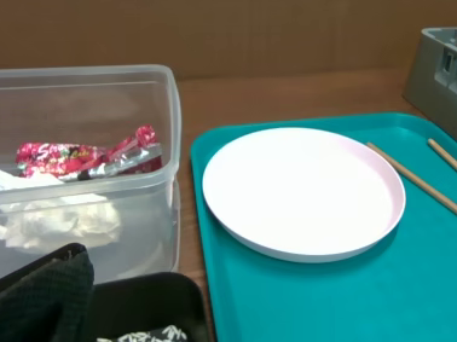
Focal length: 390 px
claw alignment to the teal tray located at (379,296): right by 71 mm; down by 166 mm
